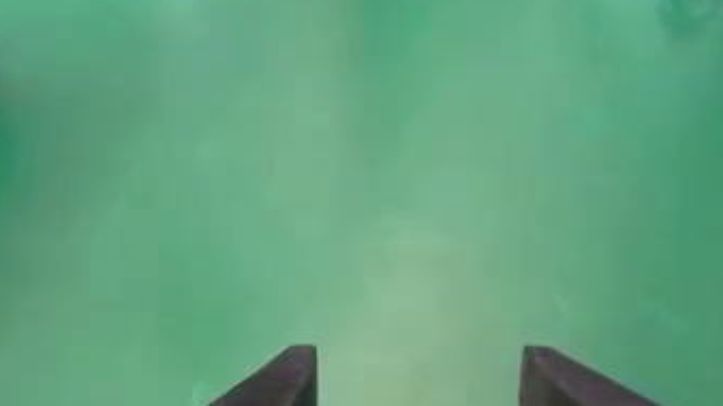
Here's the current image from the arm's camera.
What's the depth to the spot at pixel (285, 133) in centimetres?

40.1 cm.

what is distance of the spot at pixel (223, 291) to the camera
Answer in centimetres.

33.2 cm.

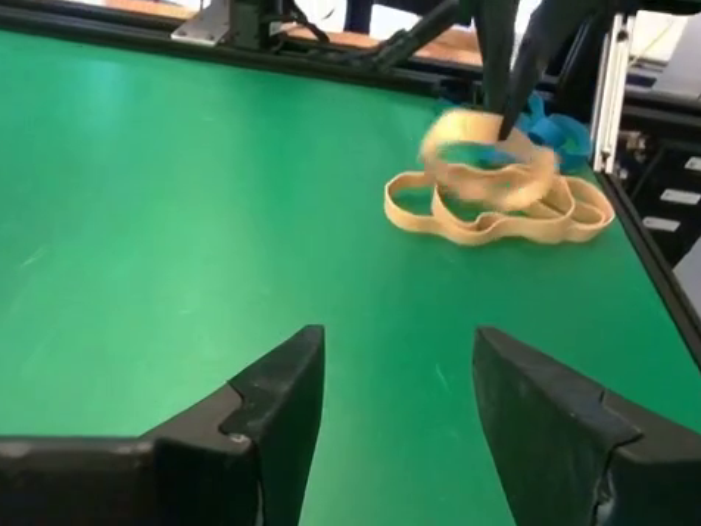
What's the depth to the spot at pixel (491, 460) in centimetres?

22.8 cm.

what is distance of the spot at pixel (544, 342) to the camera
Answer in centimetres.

28.8 cm.

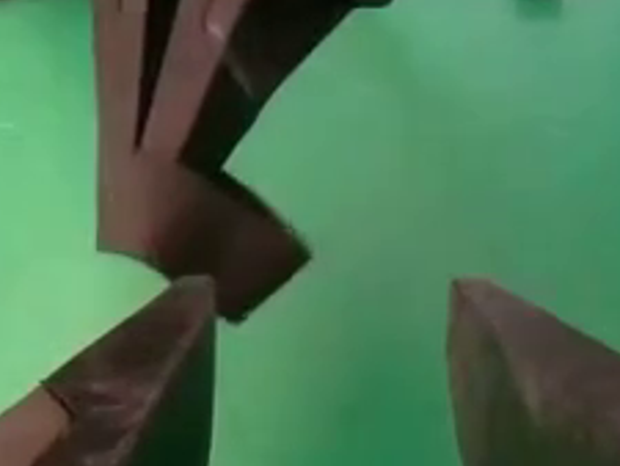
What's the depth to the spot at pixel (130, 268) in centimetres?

31.3 cm.

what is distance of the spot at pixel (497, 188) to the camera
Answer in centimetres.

32.2 cm.

